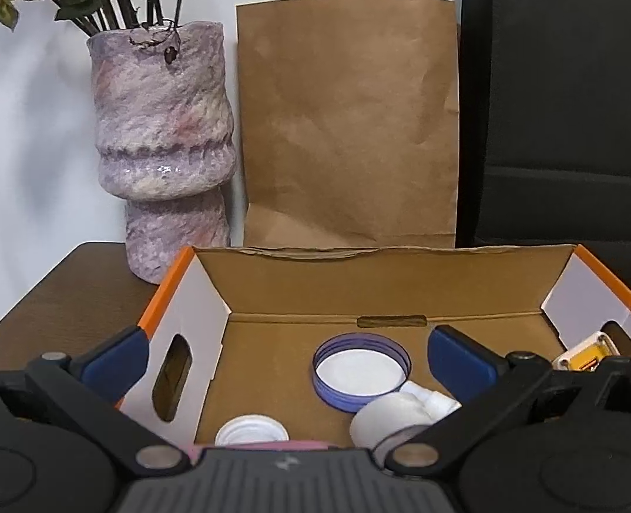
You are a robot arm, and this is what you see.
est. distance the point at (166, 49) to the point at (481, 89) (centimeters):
25.5
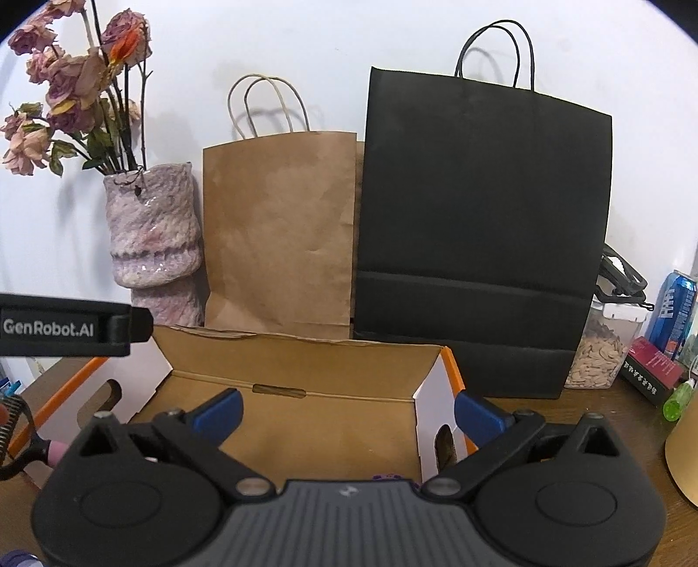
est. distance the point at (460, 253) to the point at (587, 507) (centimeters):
26.4
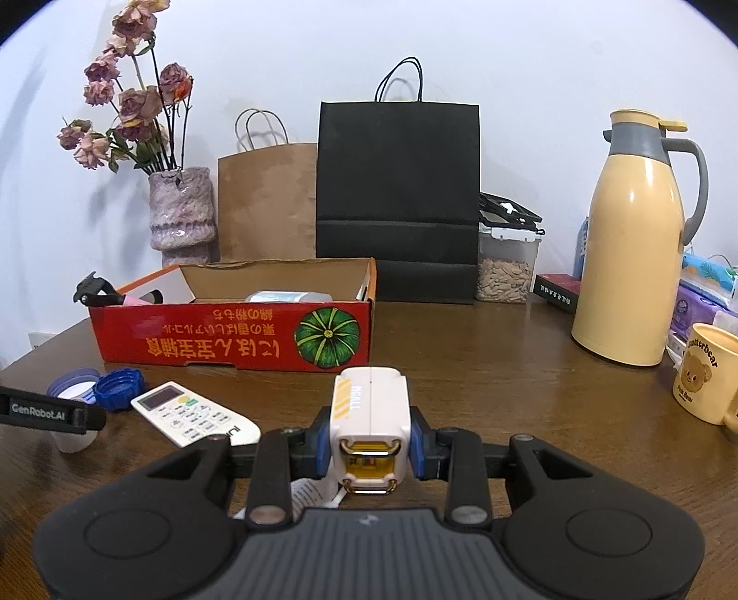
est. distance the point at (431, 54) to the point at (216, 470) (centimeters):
69.6
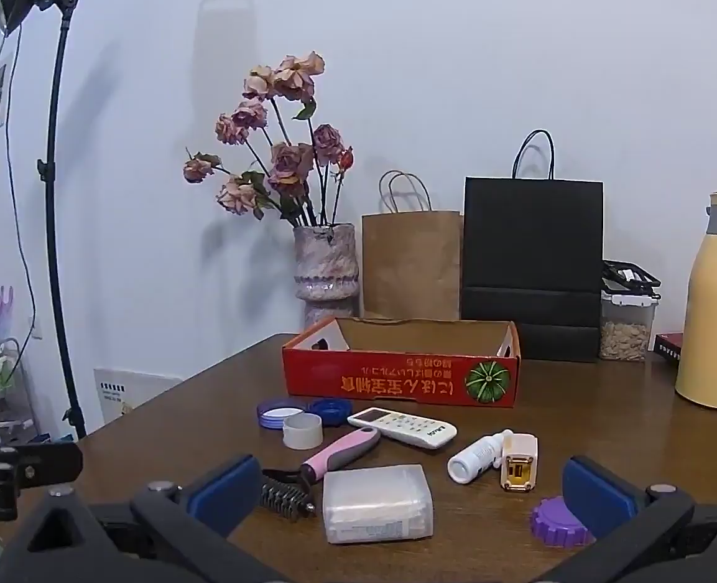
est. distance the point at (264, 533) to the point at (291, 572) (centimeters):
5.6
